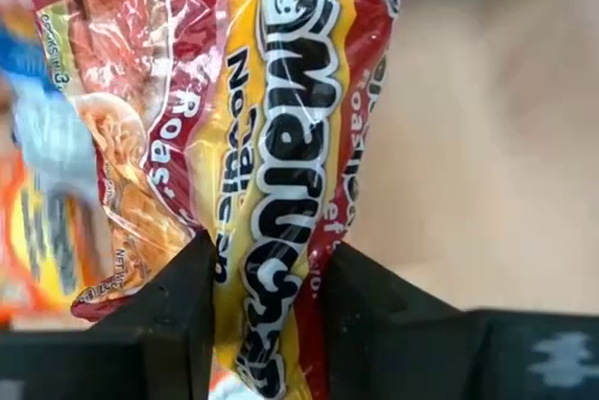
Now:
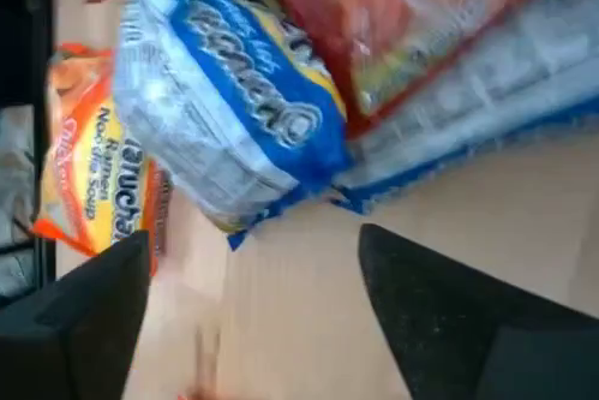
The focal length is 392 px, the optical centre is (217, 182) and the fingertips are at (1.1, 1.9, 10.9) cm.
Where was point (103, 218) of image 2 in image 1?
[49, 273]
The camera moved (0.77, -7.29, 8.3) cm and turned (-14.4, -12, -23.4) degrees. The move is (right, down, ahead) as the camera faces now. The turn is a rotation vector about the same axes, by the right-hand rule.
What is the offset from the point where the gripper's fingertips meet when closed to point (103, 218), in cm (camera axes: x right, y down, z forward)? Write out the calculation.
Same point in image 1: (49, 273)
Lens distortion: small
With the camera's turn undone = (49, 273) rotated by (14.4, 12, 23.4) degrees = (137, 120)
Shift in y = 120 - 218 = -98 px
Pixels from centre = 120 - 182 = -62 px
Depth = (focal length * move down - pixels from centre * move ahead) / shift = (392 * (-7.29) - (-62) * 8.3) / (-98) = (-2857.68 - (-514.6)) / (-98) = -2343.08 / (-98) = 23.9 cm
Right of the camera = (x - centre x) * depth / focal length = (103 - 217) * 23.9 / 392 = -7.0 cm
Down from the camera = (y - centre y) * depth / focal length = (218 - 182) * 23.9 / 392 = 2.2 cm
From the fingertips = (right, down, depth) - fingertips = (-7.0, 2.2, 23.9) - (1.1, 1.9, 10.9) = (-8.1, 0.3, 13.0) cm
Between the fingers? no
